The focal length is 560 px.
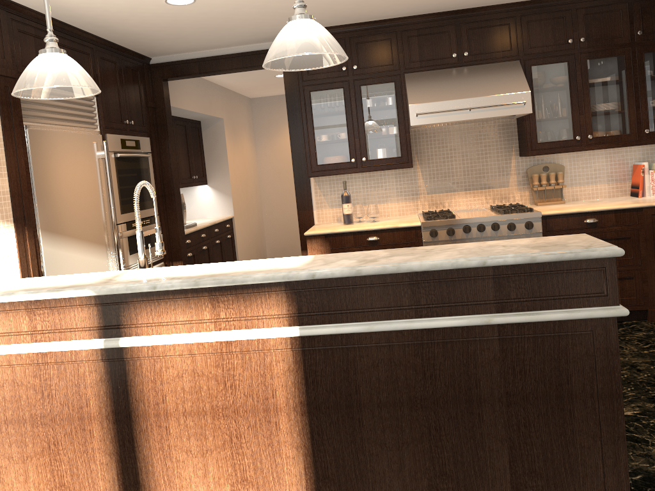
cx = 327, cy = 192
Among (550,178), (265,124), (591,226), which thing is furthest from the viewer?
(265,124)

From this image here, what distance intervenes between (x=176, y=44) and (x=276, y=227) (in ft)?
14.5

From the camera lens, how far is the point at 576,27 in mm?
4536

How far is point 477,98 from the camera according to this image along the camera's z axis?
4.37 m

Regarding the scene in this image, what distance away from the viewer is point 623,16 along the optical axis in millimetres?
4486

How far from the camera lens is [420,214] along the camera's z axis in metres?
5.04

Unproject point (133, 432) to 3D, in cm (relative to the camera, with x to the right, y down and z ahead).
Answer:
(-67, 83, 196)

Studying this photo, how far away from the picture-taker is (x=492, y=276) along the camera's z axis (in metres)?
1.77

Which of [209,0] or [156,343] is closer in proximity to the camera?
[156,343]

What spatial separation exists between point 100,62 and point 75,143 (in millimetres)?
798

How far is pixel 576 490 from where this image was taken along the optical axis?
179cm

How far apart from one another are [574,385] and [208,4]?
10.5 ft

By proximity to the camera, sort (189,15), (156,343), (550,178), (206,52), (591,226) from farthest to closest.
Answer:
(206,52) > (550,178) > (591,226) > (189,15) > (156,343)

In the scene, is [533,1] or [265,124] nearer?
[533,1]

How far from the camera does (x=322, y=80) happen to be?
4.80m

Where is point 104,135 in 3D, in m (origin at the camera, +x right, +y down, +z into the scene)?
(-1.71, -0.43, 4.34)

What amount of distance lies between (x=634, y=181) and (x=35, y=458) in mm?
4660

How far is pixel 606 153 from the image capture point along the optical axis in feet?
15.9

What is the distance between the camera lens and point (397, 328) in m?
1.80

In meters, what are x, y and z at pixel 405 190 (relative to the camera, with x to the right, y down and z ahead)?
(0.70, -0.01, 5.07)

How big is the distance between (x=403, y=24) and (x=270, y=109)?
4.34 m

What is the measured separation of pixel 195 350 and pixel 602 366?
130 centimetres

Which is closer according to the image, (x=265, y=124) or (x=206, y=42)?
(x=206, y=42)
